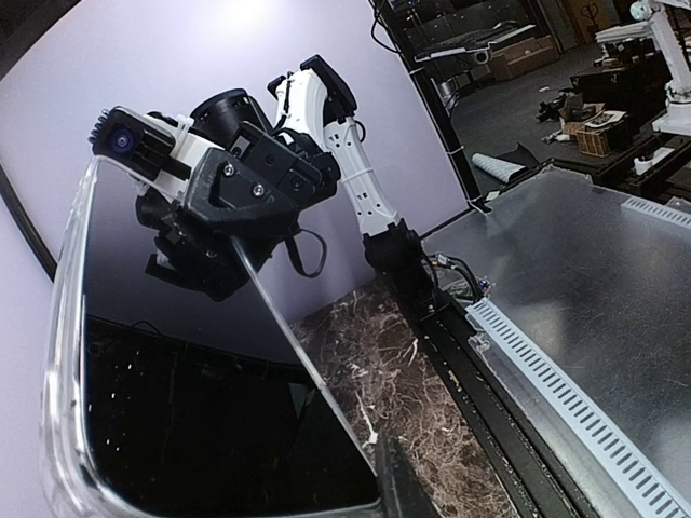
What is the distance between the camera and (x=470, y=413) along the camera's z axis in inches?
15.44

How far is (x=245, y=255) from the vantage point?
19.0 centimetres

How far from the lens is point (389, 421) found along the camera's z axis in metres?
0.447

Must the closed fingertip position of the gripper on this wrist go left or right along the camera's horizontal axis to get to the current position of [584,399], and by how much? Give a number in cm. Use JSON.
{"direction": "right", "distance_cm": 26.2}

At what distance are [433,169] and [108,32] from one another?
2.724 ft

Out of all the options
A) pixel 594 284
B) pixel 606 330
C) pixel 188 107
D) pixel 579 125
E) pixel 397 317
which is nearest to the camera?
pixel 606 330

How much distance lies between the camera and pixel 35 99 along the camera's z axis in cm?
64.1

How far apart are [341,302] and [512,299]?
37.7 centimetres

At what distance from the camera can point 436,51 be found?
68.3 centimetres

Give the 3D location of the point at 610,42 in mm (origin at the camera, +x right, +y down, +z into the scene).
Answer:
(3211, -2549, 2982)

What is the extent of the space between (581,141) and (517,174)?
2.218 feet

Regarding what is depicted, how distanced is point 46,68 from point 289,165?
34.87 inches

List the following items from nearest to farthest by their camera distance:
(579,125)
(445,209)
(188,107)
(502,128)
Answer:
(188,107) → (445,209) → (579,125) → (502,128)

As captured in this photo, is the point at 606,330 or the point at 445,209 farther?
the point at 445,209

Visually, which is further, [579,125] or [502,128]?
[502,128]

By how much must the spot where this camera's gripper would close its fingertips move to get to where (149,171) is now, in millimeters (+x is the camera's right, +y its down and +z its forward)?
(-119, -109, 114)

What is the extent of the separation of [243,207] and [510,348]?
401 millimetres

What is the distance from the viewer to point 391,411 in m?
0.459

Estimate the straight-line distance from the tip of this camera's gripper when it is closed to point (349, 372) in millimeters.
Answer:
500

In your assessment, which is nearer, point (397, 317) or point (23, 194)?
point (397, 317)

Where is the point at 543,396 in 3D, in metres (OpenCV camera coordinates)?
(0.231, 0.152, 0.351)

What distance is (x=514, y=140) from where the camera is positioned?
136.21 inches

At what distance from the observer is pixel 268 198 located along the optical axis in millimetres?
204

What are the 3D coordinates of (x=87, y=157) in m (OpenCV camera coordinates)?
(-0.587, -0.244, 0.717)

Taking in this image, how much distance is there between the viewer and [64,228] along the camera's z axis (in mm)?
766

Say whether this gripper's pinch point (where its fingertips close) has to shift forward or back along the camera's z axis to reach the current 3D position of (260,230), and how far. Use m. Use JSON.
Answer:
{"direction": "forward", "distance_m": 0.097}

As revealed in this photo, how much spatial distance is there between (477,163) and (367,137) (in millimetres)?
2967
